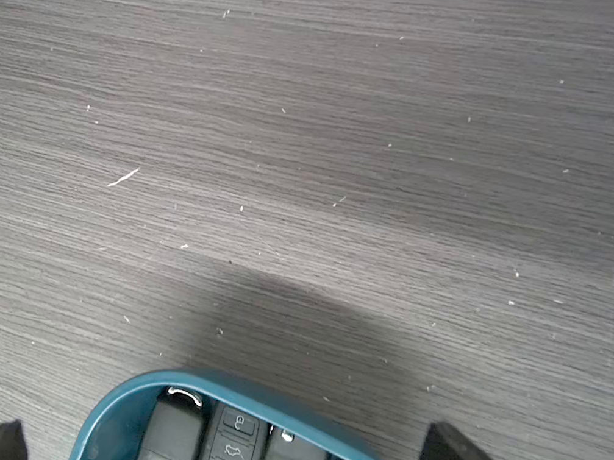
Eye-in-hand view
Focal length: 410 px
distance the spot at x=543, y=256 to the spot at x=302, y=50 (mm):
172
measured depth of the spot at x=113, y=457 (mm):
199
the spot at x=543, y=256 distance to camera (mm):
240
distance from camera to the spot at x=302, y=50 (mm):
257
d(the spot at x=373, y=100, the spot at x=238, y=237) (mm):
112
the spot at x=335, y=277 to the spot at x=207, y=74 dist (mm):
147
